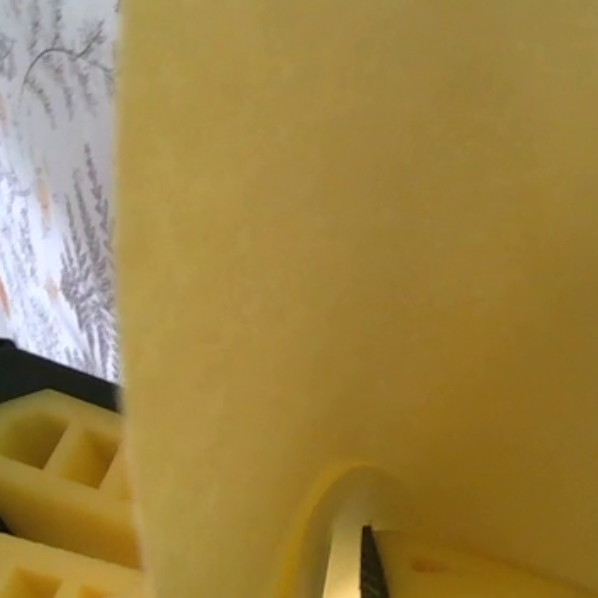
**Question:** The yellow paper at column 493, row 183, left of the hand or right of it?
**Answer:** Right

